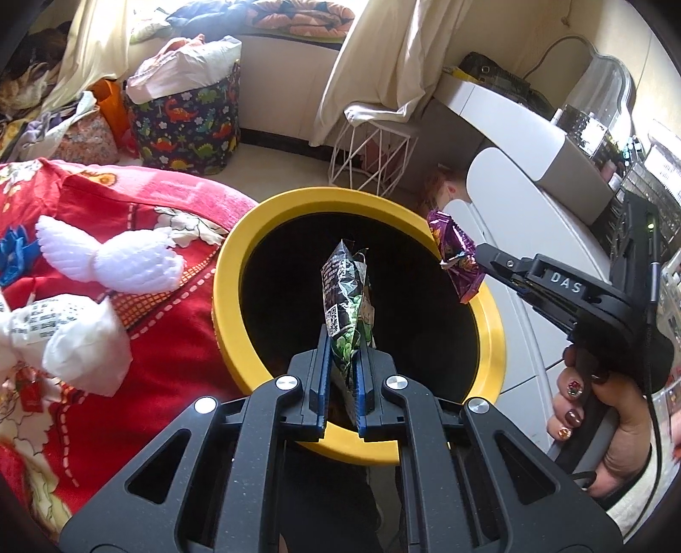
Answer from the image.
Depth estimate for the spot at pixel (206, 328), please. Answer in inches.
It's 6.8 in away.
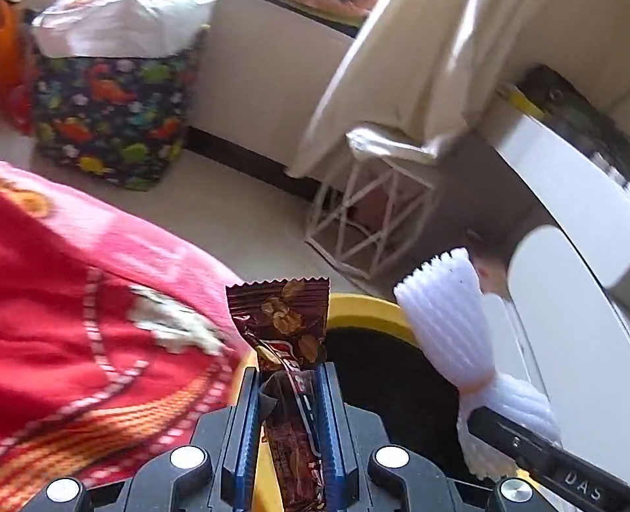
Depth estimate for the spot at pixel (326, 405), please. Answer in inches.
It's 3.7 in away.
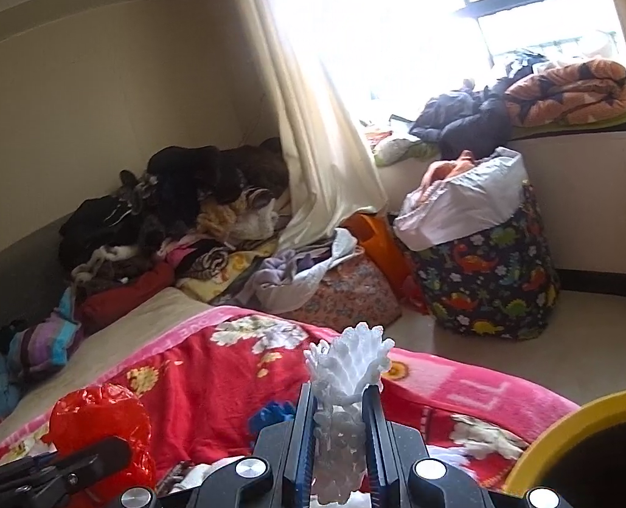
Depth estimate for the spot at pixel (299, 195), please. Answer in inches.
It's 75.7 in away.
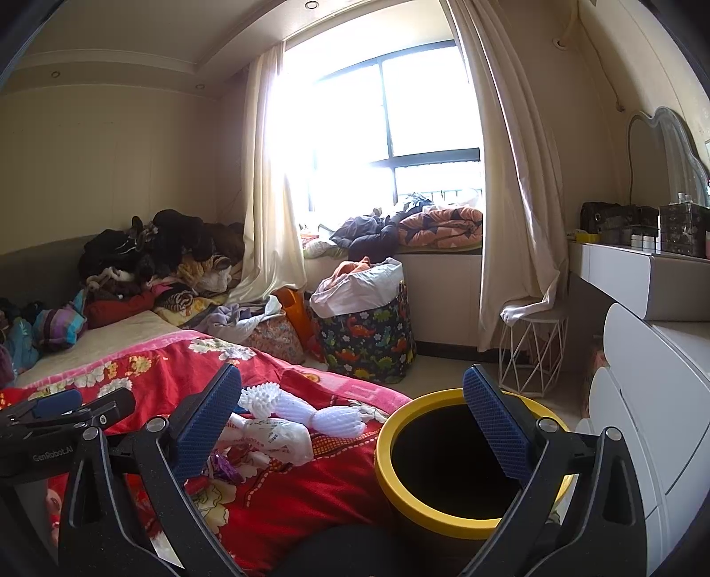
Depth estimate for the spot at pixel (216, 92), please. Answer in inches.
It's 86.5 in away.
